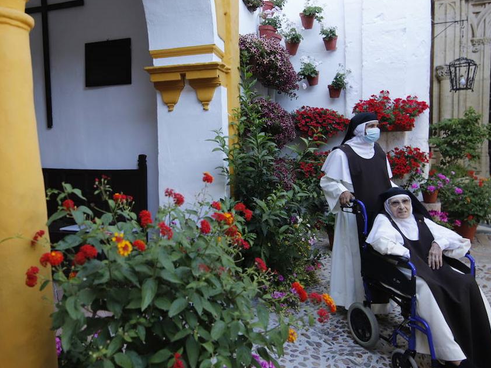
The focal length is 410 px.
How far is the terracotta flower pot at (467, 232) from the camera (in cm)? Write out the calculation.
Edge pixels: (455, 230), (476, 230)
Actual span ≈ 26.1 cm
Span in the image = 476 - 455 = 21 px
Depth = focal length · actual span / span in the image = 410 · 26.1 / 21 = 509.6 cm
